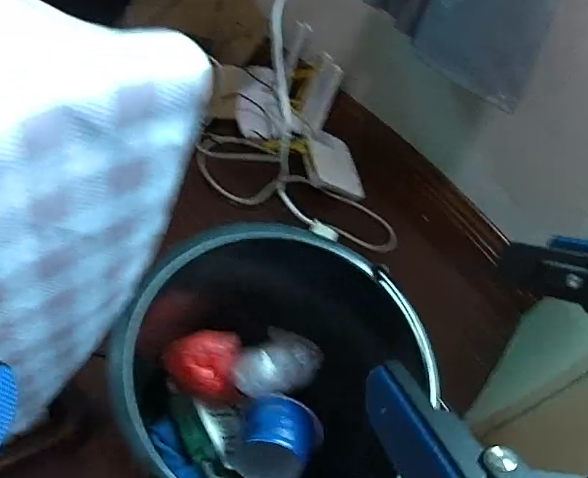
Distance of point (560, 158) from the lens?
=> 67 cm.
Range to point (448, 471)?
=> 8 cm.
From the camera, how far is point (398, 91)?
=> 83 cm.
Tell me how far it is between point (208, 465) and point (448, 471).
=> 38 cm.
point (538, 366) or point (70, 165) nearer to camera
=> Point (70, 165).
